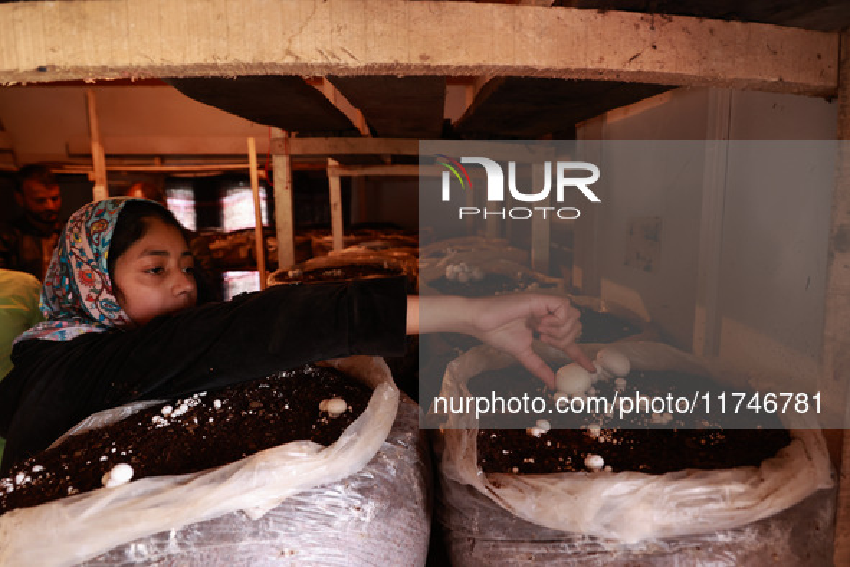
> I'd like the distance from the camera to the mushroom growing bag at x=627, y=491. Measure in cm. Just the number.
62.7
